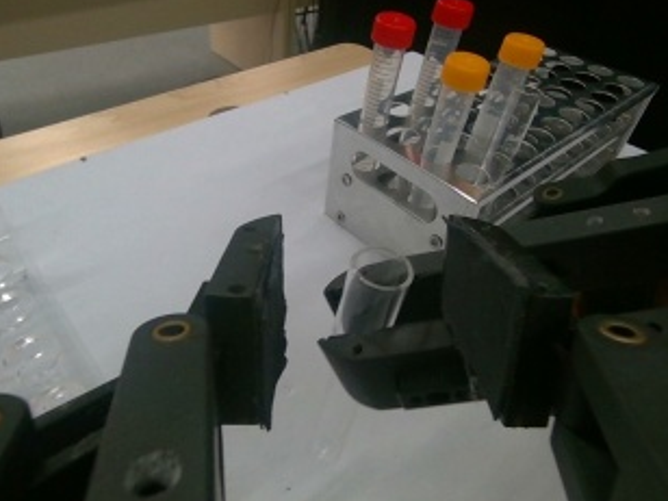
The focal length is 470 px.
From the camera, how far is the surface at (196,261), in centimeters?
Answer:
28.4
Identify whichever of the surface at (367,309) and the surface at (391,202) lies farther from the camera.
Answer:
surface at (391,202)
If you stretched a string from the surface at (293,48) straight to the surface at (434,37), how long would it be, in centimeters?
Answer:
169.3
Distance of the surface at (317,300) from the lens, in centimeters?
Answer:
27.1
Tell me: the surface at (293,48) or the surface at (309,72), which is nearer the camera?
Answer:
surface at (309,72)
